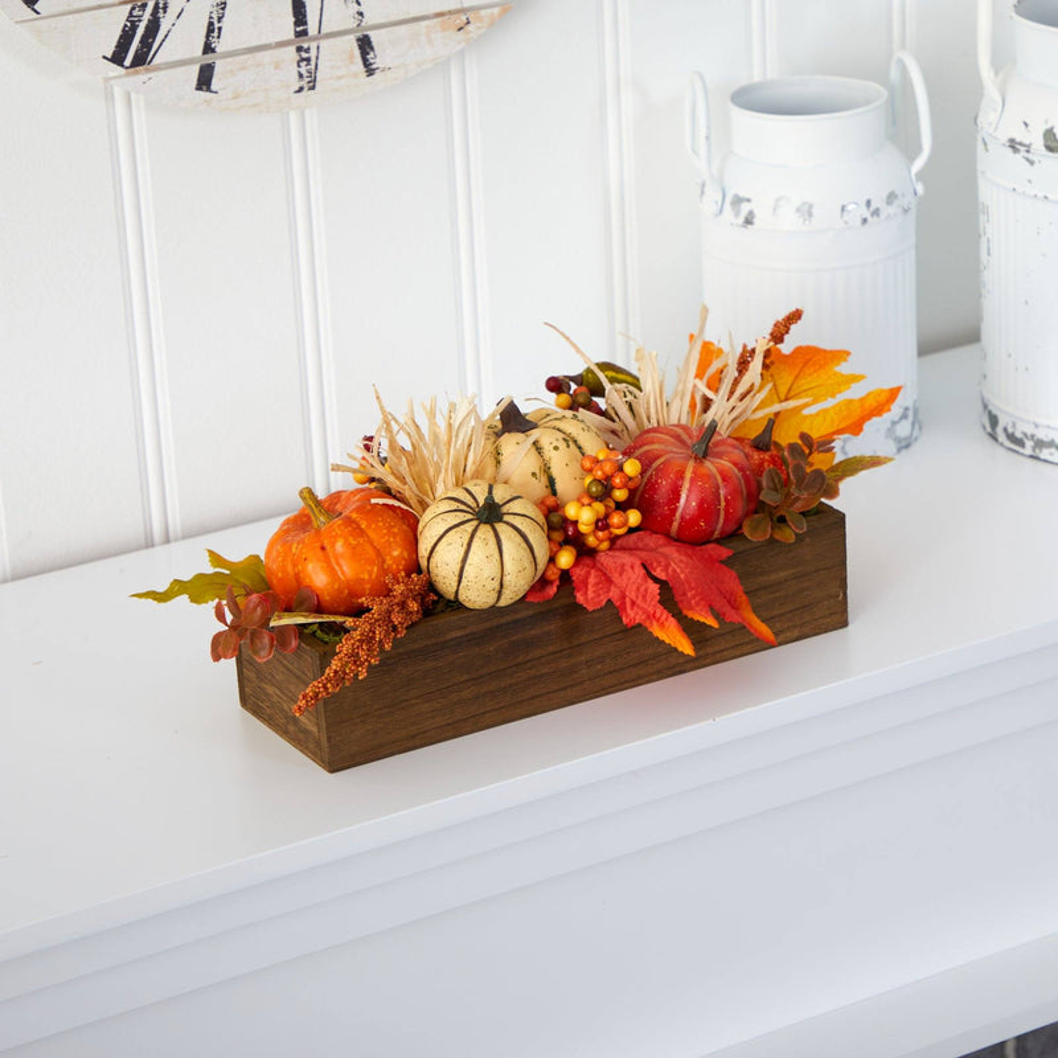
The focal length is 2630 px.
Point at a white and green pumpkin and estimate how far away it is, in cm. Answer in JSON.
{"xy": [483, 544], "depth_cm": 116.2}
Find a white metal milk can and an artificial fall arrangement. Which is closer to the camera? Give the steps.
White metal milk can: pixel (819, 226), depth ≈ 142.4 cm
Artificial fall arrangement: pixel (549, 516), depth ≈ 120.7 cm
Comparison: 120.7 < 142.4
Closer: artificial fall arrangement
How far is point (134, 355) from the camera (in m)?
1.415
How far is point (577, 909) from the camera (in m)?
1.228
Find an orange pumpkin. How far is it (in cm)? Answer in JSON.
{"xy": [341, 548], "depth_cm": 117.6}
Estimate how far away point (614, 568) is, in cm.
119.4
